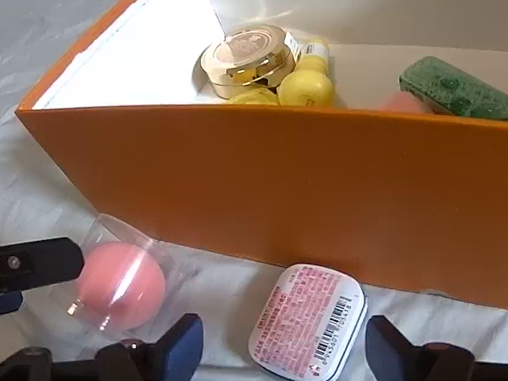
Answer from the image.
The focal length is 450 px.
Looking from the camera, on which side of the pink sponge would you fail to find the gold round compact, right or left?
1) right
2) left
-> 1)
Laying a cloth over one half of the frame, right or left, which half leaves the pink sponge uncovered?
1) right
2) left
-> 2)
Nudging the green case at pixel (457, 90) so it sits nearer the image's vertical centre line means moving it which way, right or left?
1) left
2) right
-> 1)
